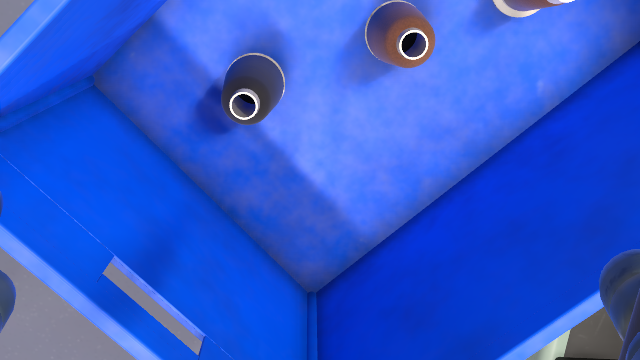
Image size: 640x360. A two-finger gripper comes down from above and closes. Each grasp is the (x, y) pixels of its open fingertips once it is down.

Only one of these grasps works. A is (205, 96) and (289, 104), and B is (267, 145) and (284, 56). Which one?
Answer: A

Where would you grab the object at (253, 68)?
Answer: [[216, 75], [282, 109]]

